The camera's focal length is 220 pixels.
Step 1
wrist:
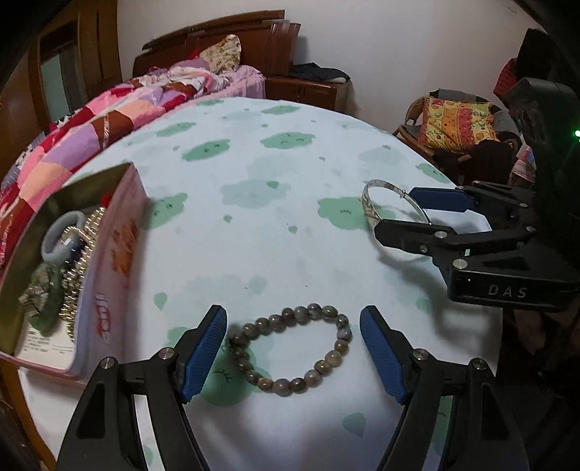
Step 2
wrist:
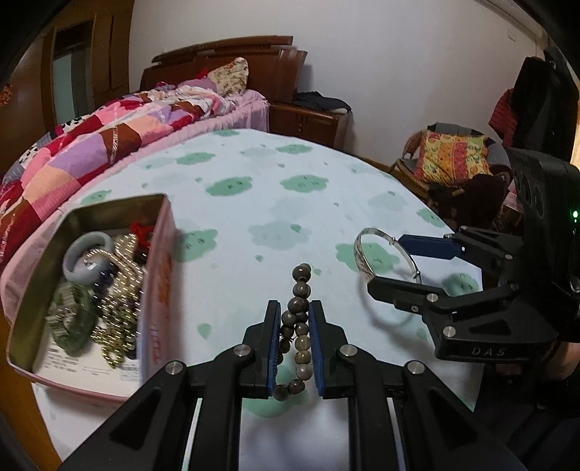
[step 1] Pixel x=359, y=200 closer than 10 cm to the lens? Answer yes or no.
no

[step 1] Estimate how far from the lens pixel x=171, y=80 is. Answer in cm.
92.4 cm

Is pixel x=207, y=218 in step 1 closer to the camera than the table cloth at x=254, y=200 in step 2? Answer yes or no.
yes

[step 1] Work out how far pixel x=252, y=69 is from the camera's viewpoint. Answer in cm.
124.1 cm

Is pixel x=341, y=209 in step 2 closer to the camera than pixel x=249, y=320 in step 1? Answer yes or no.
no

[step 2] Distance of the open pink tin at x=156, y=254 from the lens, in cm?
15.0 cm

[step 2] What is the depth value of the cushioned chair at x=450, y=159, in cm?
82.0 cm

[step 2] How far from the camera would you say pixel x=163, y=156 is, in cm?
34.0 cm

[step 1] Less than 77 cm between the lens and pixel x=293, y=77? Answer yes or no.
no

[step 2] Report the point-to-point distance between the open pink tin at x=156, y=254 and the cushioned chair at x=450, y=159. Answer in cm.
118.3 cm

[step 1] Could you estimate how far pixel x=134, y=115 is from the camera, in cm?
66.4 cm

